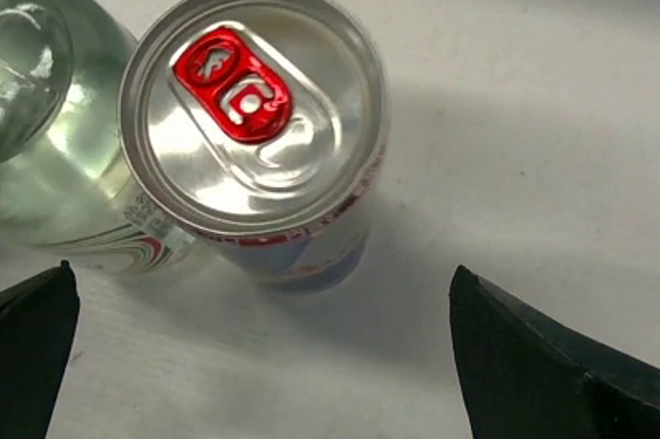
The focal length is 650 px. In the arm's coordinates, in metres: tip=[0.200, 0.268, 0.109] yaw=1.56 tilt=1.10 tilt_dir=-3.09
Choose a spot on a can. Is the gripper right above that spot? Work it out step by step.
Can: pixel (254, 103)
Spot straight below the gripper: (306, 313)
Error right in the image ≈ 0.004 m
Error up in the image ≈ 0.031 m
Image right, in the arm's axes = (cos(yaw), sin(yaw)) = (cos(1.56), sin(1.56)) = (0.011, 1.000)
Image up, in the arm's axes = (-sin(yaw), cos(yaw)) = (-1.000, 0.011)
Move = error right * image right + error up * image up = 0.004 * (0.011, 1.000) + 0.031 * (-1.000, 0.011) = (-0.031, 0.004) m
Target = tip + move = (0.200, 0.268) + (-0.031, 0.004) = (0.169, 0.272) m
Length of the move = sqrt((-0.031)^2 + 0.004^2) = 0.031 m
Lined up (within 0.02 m)? 0.031 >= 0.02, so no
